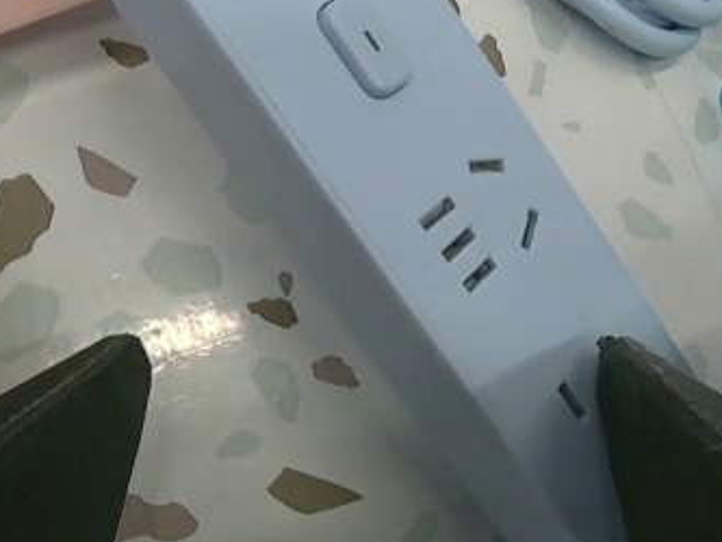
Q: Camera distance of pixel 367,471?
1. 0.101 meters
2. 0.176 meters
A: 2
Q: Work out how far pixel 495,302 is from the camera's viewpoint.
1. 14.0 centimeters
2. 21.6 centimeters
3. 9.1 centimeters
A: 1
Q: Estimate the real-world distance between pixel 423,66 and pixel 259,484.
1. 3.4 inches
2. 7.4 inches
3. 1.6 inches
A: 1
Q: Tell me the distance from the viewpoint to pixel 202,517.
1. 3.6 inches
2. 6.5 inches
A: 2
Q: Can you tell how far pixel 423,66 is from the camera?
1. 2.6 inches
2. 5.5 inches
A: 2
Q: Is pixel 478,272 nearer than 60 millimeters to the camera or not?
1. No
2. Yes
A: 1
